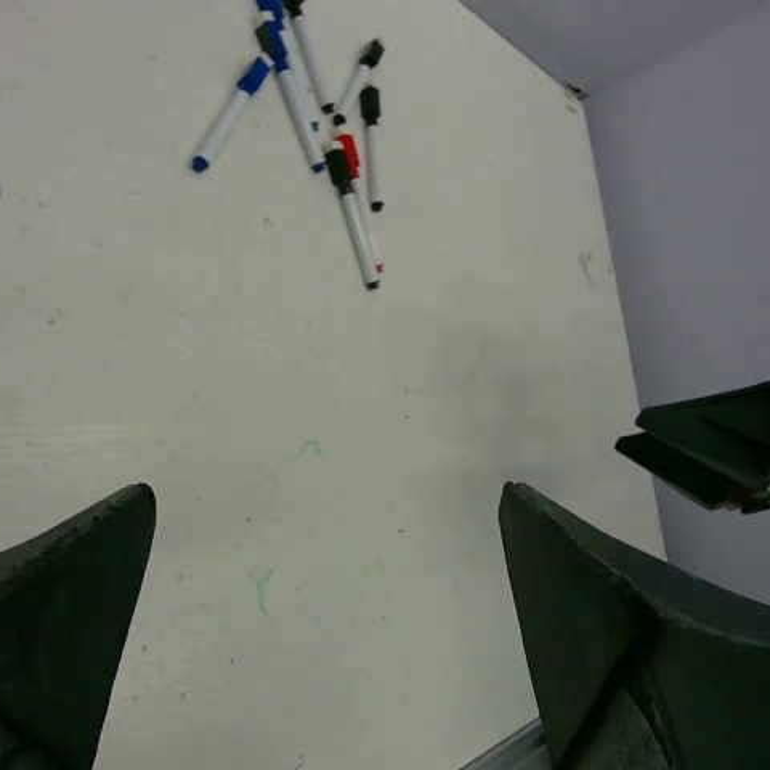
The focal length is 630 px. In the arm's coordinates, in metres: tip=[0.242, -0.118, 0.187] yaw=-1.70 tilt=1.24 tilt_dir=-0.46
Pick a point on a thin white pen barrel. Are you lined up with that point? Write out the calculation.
Thin white pen barrel: at (236, 105)
Going straight down, the gripper lands at: (59, 523)
Offset right in the image ≈ 0.075 m
Offset up in the image ≈ 0.263 m
Image right, in the arm's axes = (cos(yaw), sin(yaw)) = (cos(-1.70), sin(-1.70)) = (-0.129, -0.992)
Image up, in the arm's axes = (-sin(yaw), cos(yaw)) = (0.992, -0.129)
Move = offset right * image right + offset up * image up = 0.075 * (-0.129, -0.992) + 0.263 * (0.992, -0.129) = (0.251, -0.108) m
New position = tip + move = (0.242, -0.118) + (0.251, -0.108) = (0.493, -0.226) m
Length of the move = sqrt(0.251^2 + (-0.108)^2) = 0.273 m
Lined up (within 0.02 m)? 0.273 >= 0.02, so no
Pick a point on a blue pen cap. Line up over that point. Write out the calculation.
Blue pen cap: at (257, 71)
Going straight down, the gripper lands at: (59, 523)
Offset right in the image ≈ 0.085 m
Offset up in the image ≈ 0.291 m
Image right, in the arm's axes = (cos(yaw), sin(yaw)) = (cos(-1.70), sin(-1.70)) = (-0.129, -0.992)
Image up, in the arm's axes = (-sin(yaw), cos(yaw)) = (0.992, -0.129)
Move = offset right * image right + offset up * image up = 0.085 * (-0.129, -0.992) + 0.291 * (0.992, -0.129) = (0.278, -0.122) m
New position = tip + move = (0.242, -0.118) + (0.278, -0.122) = (0.520, -0.240) m
Length of the move = sqrt(0.278^2 + (-0.122)^2) = 0.304 m
Lined up to begin with (within 0.02 m)? 0.304 >= 0.02, so no
